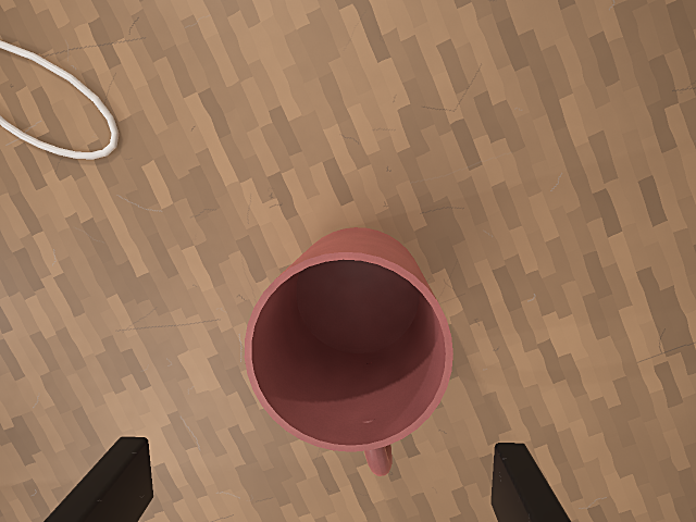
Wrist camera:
(1) If I wanted my jaws lined up with the surface at (420,422), how far would I slide sideways? No need to be exact. Answer in a sentence.
Solution: The arm's lateral step to align the jaws with the surface at (420,422) is 35 mm right.
(2) lateral delta fingertips to the mug
No need to be exact. Answer in a sentence.
Solution: Measured sideways from the fingers, the position of the mug is 3 mm right.
(3) How do I get my jaws over to the surface at (313,101)? Need all three directions. No need to be exact. Answer in a sentence.
Solution: In gripper coordinates, the offset from the fingertips to the surface at (313,101) is 20 mm left, 115 mm up and 190 mm forward.
